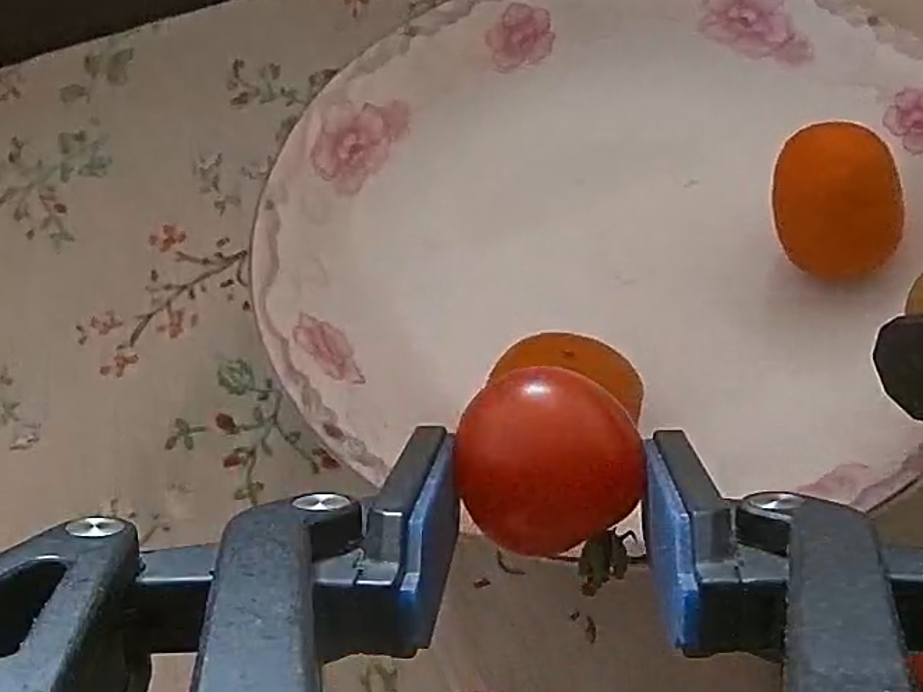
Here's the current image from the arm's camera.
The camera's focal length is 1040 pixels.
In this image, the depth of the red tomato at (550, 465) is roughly 6 in.
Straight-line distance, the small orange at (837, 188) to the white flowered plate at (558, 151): 3 in.
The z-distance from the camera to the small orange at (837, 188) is 9 in.
